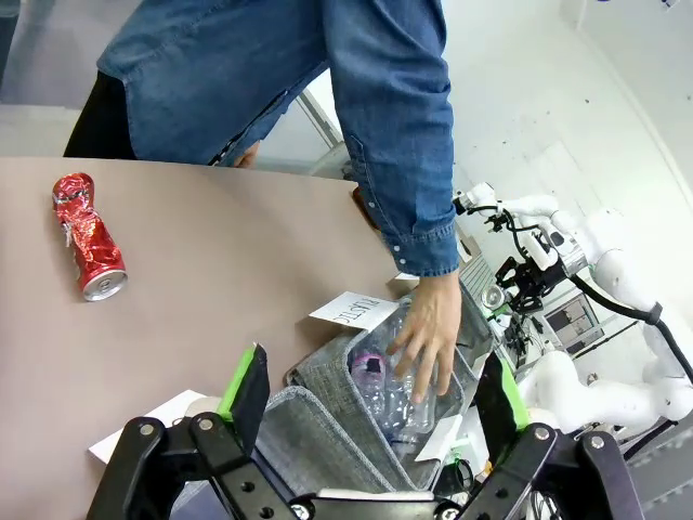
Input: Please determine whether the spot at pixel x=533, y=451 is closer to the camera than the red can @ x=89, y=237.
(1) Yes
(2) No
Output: (1) Yes
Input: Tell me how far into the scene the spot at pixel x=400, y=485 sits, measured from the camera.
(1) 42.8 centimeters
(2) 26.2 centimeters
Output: (1) 42.8 centimeters
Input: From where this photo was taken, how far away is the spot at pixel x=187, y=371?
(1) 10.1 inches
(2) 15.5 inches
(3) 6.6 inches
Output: (2) 15.5 inches
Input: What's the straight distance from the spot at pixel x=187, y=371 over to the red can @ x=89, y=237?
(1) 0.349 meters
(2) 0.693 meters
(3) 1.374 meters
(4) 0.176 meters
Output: (4) 0.176 meters
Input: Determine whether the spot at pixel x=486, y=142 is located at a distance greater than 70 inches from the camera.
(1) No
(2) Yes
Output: (2) Yes
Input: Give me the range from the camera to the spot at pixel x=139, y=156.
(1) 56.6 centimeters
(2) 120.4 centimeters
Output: (1) 56.6 centimeters
